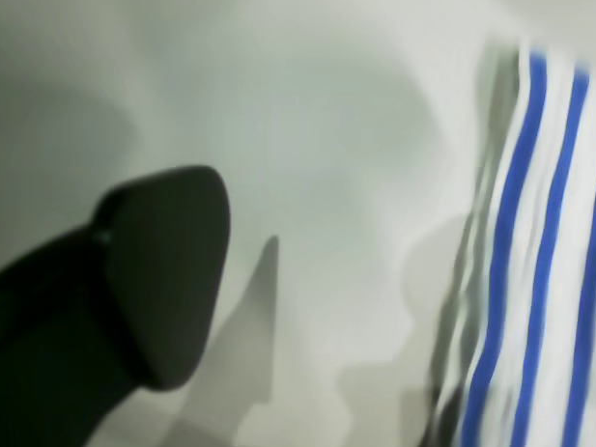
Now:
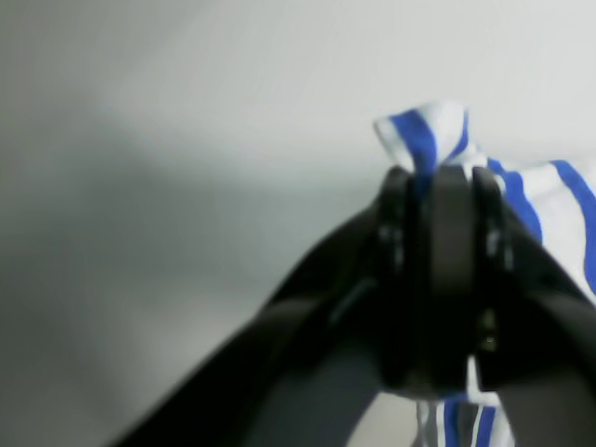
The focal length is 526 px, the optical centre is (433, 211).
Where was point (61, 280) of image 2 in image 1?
out of view
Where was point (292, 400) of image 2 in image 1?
on the gripper
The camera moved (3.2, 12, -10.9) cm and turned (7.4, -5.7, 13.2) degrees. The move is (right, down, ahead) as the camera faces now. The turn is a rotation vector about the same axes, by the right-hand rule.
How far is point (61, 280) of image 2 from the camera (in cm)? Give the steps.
Match in image 1: out of view, so can't triangulate
Estimated depth ≈ 24.3 cm
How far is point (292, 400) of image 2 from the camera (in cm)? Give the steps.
Match in image 1: it moves with the camera, so can't triangulate
Estimated depth ≈ 6.6 cm
